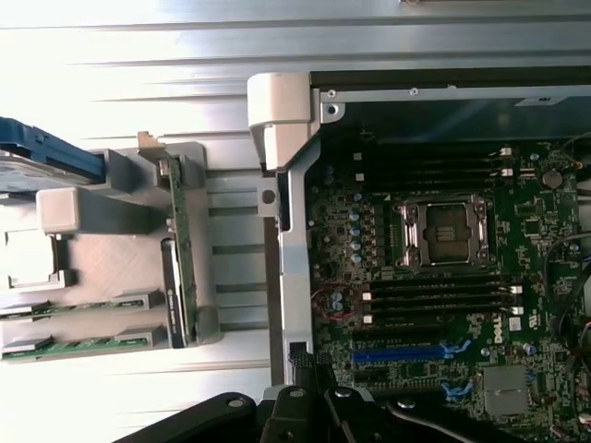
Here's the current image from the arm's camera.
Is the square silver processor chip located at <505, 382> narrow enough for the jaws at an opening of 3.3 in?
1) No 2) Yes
2
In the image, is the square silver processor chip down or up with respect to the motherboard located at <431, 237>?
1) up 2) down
2
